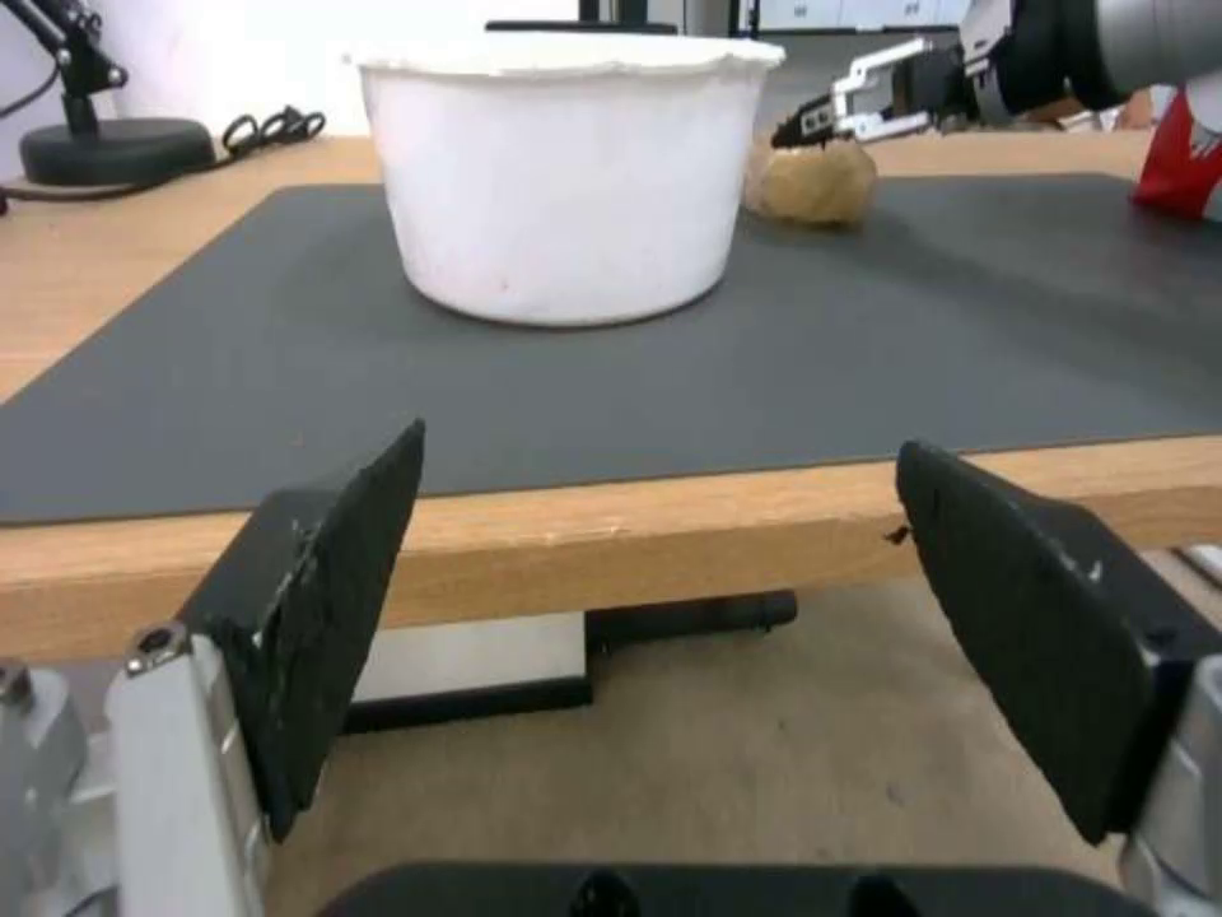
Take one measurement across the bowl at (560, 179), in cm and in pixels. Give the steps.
Physical span ~ 18.6 cm
Edges: (382, 179), (744, 179)
Apparent span = 744 - 382 = 362 px
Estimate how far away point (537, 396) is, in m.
0.267
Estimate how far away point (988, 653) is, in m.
0.101
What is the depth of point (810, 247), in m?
0.420
